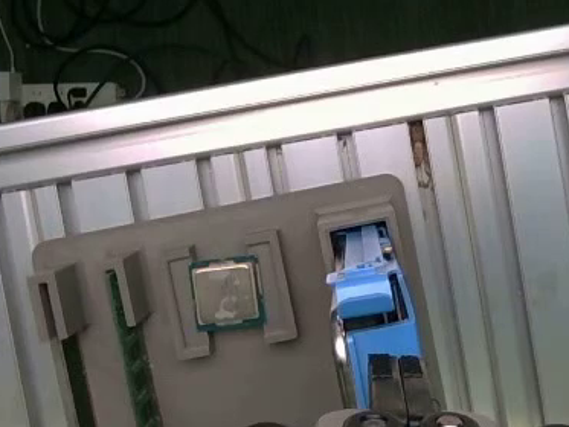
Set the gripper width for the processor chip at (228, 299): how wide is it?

about 3.5 centimetres

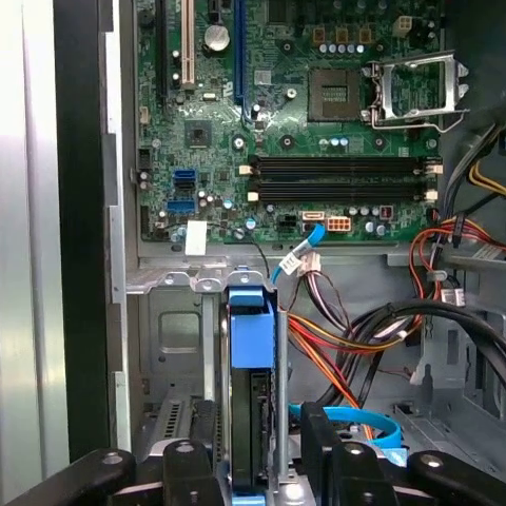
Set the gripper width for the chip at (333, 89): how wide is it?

about 4.1 centimetres

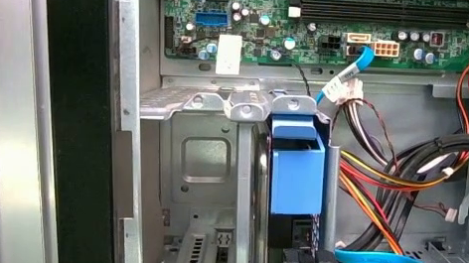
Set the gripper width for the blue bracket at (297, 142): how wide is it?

about 2.1 centimetres

